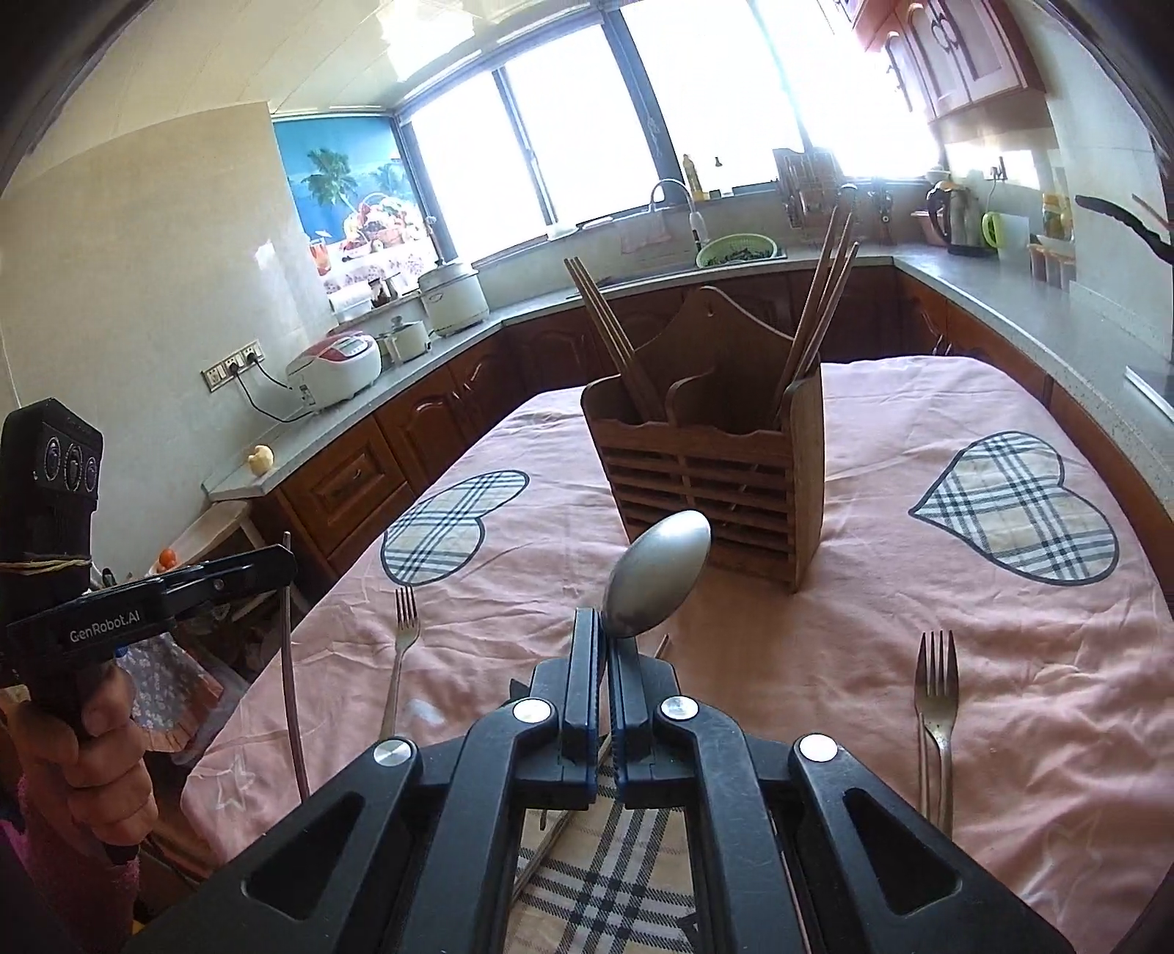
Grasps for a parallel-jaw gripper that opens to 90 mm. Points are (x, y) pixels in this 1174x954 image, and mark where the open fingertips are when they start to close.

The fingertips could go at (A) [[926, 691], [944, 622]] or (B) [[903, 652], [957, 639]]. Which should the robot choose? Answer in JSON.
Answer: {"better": "B", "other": "slips"}

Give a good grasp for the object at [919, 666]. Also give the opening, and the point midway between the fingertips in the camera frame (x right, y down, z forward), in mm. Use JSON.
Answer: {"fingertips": [[897, 653], [973, 655]], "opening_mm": 51, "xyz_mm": [195, 87, 194]}

